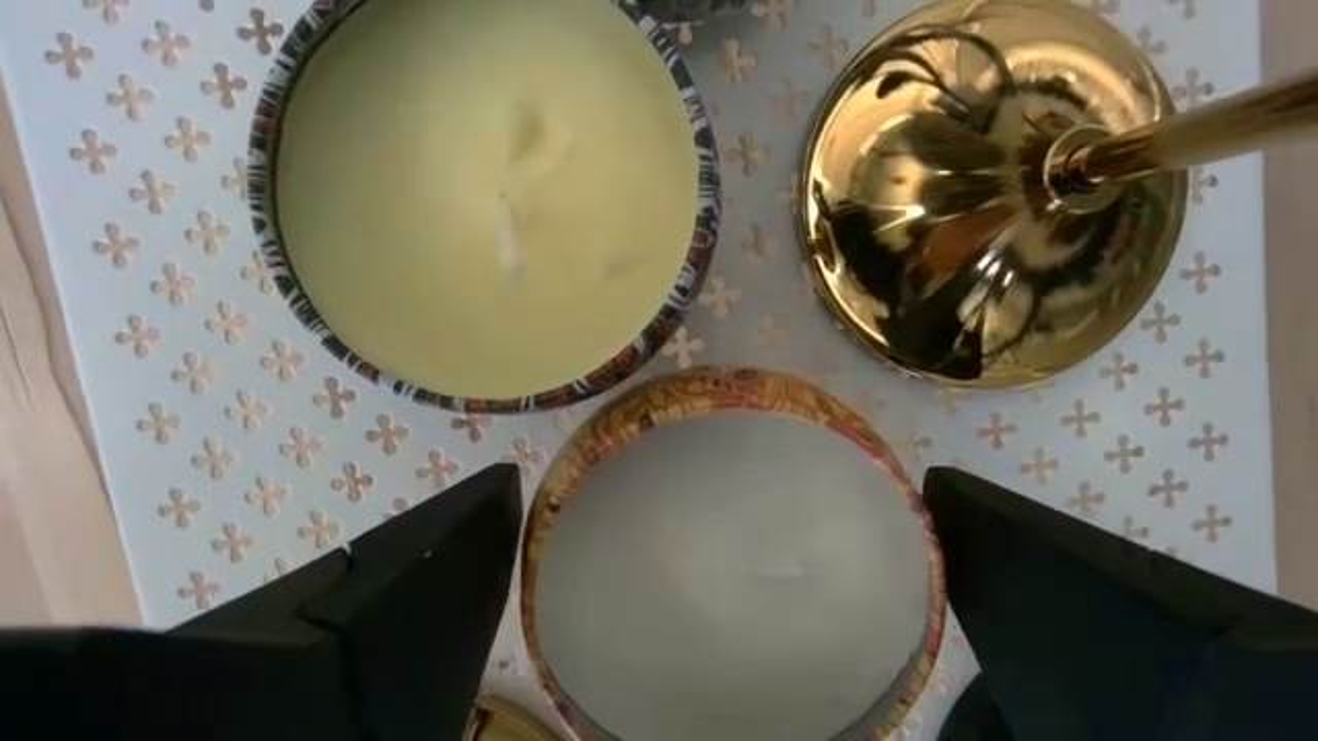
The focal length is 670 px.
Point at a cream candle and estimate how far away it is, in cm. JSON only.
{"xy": [484, 186], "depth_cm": 8.7}
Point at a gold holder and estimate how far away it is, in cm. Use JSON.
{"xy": [991, 196], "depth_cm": 10.3}
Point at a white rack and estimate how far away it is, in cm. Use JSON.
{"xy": [145, 394], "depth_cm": 12.0}
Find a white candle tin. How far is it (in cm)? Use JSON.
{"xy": [732, 548], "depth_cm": 9.1}
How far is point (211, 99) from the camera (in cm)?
11.4
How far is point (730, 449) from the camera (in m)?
0.09
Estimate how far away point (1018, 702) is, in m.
0.08
